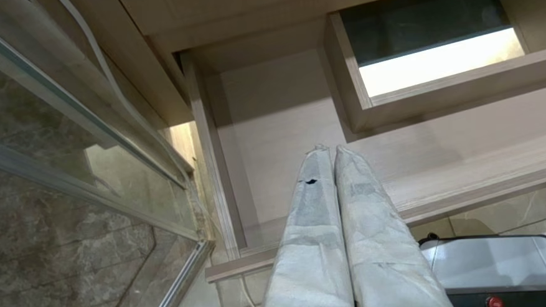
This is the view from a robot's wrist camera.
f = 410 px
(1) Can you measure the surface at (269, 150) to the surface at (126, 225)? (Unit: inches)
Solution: 18.1 in
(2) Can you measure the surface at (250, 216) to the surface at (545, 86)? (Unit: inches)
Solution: 24.9 in
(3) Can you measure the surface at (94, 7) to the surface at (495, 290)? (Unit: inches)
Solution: 29.9 in
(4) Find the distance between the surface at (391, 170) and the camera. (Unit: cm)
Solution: 74.3 cm
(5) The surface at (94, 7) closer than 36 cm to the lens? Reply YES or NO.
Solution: NO
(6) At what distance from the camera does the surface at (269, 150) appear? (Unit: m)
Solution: 0.767 m
